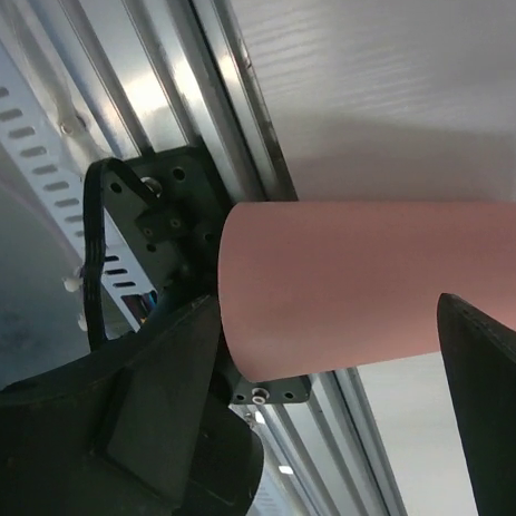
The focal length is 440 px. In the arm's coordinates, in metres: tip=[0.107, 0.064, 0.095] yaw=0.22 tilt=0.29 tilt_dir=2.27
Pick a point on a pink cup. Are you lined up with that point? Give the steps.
Pink cup: at (375, 282)
Spot straight below the gripper: (332, 281)
Error right in the picture: about 0.016 m
Error up in the picture: about -0.003 m
Picture right, in the arm's axes = (cos(yaw), sin(yaw)) = (cos(0.22), sin(0.22)) = (0.976, 0.218)
Picture up, in the arm's axes = (-sin(yaw), cos(yaw)) = (-0.218, 0.976)
Move = error right * picture right + error up * picture up = 0.016 * (0.976, 0.218) + (-0.003) * (-0.218, 0.976) = (0.016, 0.001) m
New position = tip + move = (0.107, 0.064) + (0.016, 0.001) = (0.123, 0.065) m
Length of the move = sqrt(0.016^2 + 0.001^2) = 0.016 m
Lined up (within 0.02 m)? 0.016 < 0.02, so yes
